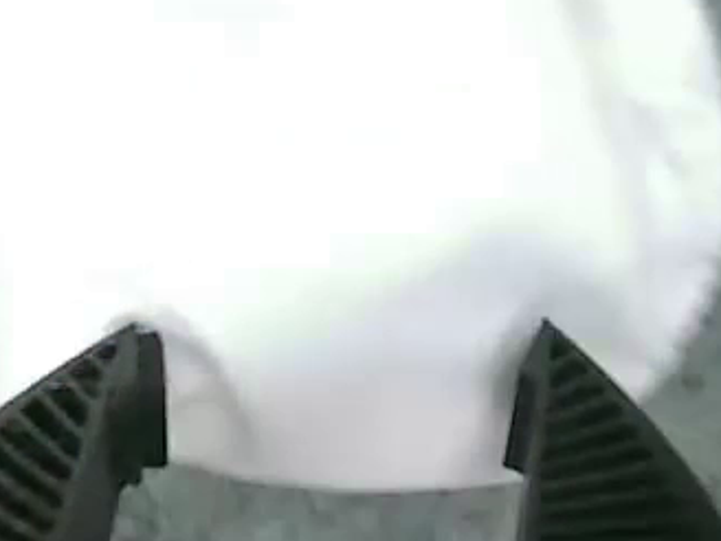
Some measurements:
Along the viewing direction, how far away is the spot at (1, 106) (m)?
Roughly 0.137 m.
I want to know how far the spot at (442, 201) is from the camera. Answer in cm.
Roughly 14.6 cm.
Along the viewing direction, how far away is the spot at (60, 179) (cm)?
Roughly 13.9 cm.
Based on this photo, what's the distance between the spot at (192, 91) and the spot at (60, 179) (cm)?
Roughly 2.3 cm.
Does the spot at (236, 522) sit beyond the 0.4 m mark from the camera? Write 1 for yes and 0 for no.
0
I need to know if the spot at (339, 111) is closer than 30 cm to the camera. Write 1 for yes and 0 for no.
1
